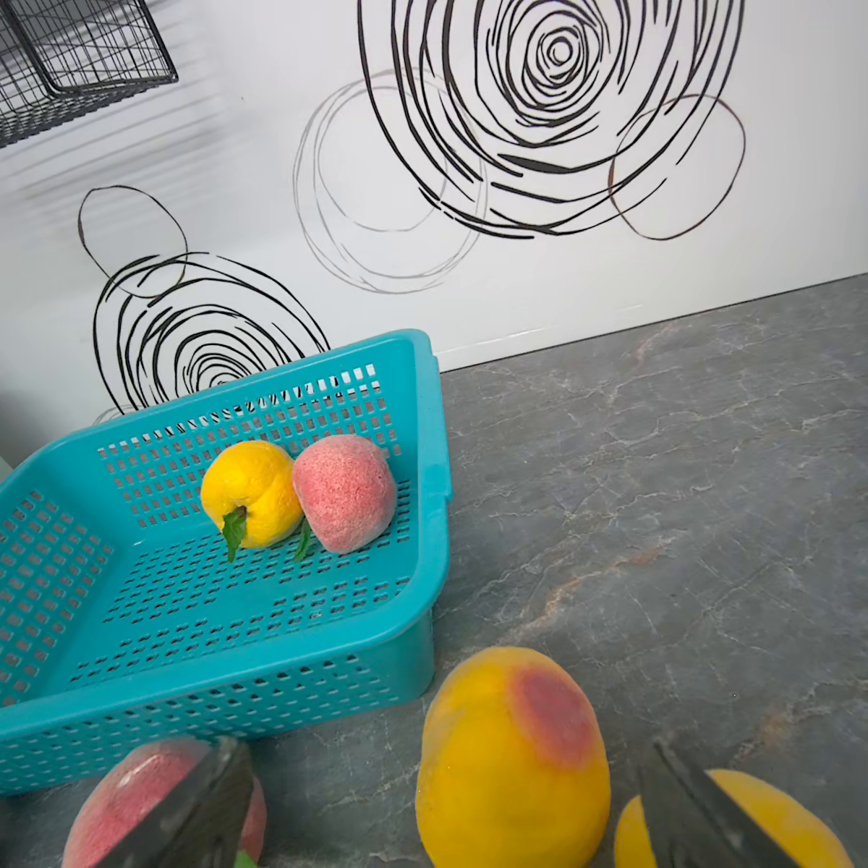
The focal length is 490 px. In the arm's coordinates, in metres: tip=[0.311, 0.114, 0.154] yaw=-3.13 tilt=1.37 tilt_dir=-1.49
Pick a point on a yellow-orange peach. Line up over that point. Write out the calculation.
Yellow-orange peach: at (511, 758)
Going straight down, the gripper lands at: (550, 851)
Gap right in the picture ≈ -0.007 m
Gap up in the picture ≈ 0.020 m
Picture right, in the arm's axes = (cos(yaw), sin(yaw)) = (cos(-3.13), sin(-3.13)) = (-1.000, -0.012)
Picture up, in the arm's axes = (-sin(yaw), cos(yaw)) = (0.012, -1.000)
Move = gap right * picture right + gap up * picture up = -0.007 * (-1.000, -0.012) + 0.020 * (0.012, -1.000) = (0.007, -0.020) m
New position = tip + move = (0.311, 0.114) + (0.007, -0.020) = (0.318, 0.094) m
Length of the move = sqrt(0.007^2 + (-0.020)^2) = 0.021 m
Lined up before moving (within 0.02 m)? 0.021 >= 0.02, so no
